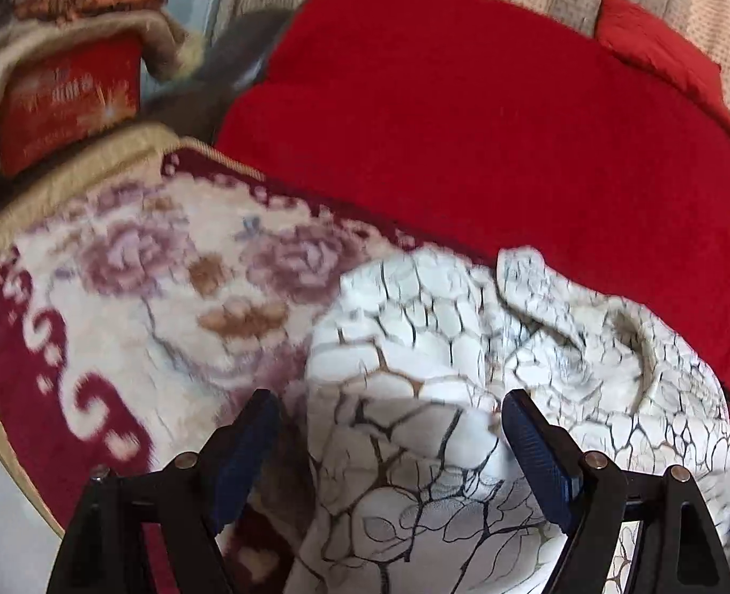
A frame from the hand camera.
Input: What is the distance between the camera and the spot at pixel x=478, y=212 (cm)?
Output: 45.2 cm
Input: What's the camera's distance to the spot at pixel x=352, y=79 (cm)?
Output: 49.6 cm
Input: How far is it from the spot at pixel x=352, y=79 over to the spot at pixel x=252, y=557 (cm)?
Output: 63.7 cm
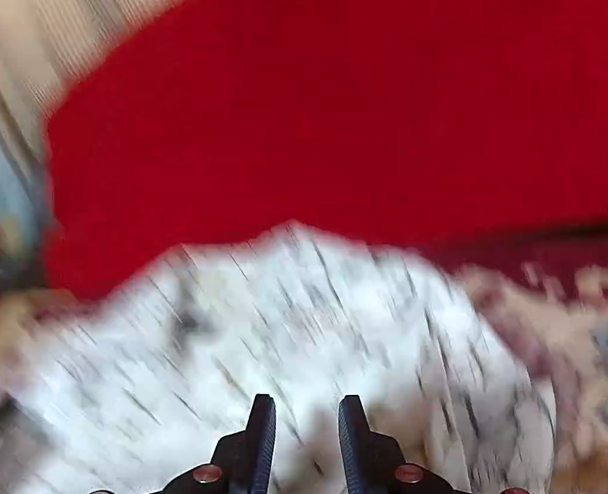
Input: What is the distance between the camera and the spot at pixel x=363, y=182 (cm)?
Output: 41.2 cm
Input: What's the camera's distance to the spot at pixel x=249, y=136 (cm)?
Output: 47.2 cm
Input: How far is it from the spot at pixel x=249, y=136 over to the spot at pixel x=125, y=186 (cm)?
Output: 26.6 cm
